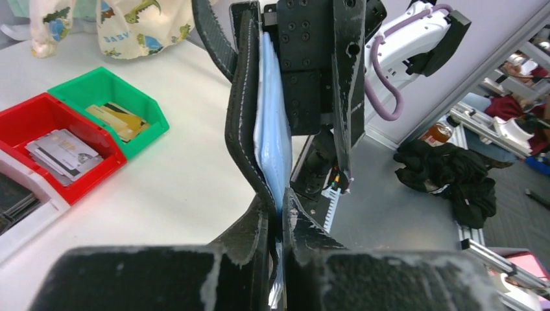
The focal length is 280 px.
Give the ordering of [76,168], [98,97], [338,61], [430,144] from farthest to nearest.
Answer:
[430,144] → [98,97] → [76,168] → [338,61]

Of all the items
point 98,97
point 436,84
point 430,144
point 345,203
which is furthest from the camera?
point 430,144

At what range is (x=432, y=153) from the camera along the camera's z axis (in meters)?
0.84

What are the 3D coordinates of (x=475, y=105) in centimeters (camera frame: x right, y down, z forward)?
(99.4, -25.7, 141.3)

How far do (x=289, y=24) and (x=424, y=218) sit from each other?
2.459 feet

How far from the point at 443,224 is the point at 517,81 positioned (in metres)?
0.47

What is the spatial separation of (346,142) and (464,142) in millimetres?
1206

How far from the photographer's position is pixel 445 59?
1.490 feet

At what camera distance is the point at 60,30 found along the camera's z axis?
476 mm

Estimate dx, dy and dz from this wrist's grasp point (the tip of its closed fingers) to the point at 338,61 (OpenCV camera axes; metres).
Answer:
(0.038, -0.078, 0.025)

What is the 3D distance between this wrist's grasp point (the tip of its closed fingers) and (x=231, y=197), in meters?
0.46

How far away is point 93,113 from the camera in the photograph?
572 millimetres

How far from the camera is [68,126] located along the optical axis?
518 mm

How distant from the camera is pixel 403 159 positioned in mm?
850

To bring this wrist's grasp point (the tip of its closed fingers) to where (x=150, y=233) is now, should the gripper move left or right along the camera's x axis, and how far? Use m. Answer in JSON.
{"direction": "left", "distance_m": 0.225}

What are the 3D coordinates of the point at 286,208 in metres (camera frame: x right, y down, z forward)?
(0.003, 0.020, 0.107)

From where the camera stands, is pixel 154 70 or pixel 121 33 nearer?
pixel 121 33

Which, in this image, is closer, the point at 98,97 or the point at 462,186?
the point at 98,97

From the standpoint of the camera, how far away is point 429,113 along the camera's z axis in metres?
0.84

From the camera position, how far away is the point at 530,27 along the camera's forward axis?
62.4 centimetres

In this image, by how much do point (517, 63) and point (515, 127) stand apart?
52.6 cm

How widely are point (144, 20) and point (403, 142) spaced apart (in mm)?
807

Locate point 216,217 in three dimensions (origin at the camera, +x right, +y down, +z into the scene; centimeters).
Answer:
(-12.4, 12.1, 55.5)

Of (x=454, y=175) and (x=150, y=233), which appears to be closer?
(x=150, y=233)

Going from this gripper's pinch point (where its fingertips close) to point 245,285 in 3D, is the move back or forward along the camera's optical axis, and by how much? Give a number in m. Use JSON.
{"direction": "back", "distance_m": 0.102}

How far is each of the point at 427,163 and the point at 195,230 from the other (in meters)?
0.67

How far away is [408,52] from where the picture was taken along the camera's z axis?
414mm
